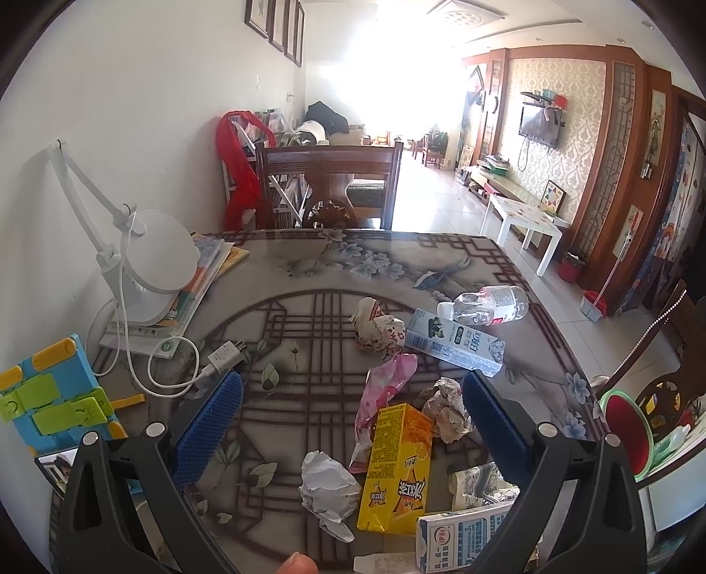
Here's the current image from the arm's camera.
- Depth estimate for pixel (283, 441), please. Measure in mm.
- It's 280 millimetres away.
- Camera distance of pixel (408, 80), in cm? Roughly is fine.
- I'd say 349 centimetres.
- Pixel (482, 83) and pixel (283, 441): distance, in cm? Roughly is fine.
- Roughly 493 centimetres.
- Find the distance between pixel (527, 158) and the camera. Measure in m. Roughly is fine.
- Maybe 2.51 metres.
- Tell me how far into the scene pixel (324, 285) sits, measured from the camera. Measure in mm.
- About 500 millimetres.
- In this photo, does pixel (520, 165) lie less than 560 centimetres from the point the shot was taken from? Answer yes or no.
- yes
